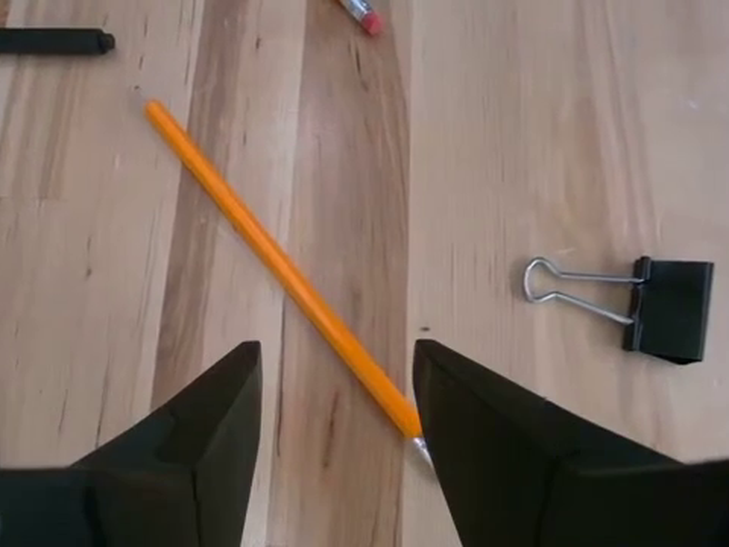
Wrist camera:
Operator: The orange pencil located at column 286, row 277, left of the hand or right of it?
a. left
b. right
Robot: a.
Operator: How far forward, along the gripper's axis, is the orange pencil located at column 286, row 277 from the tips of the jaws?
a. 6.6 cm
b. 13.0 cm
Robot: a.
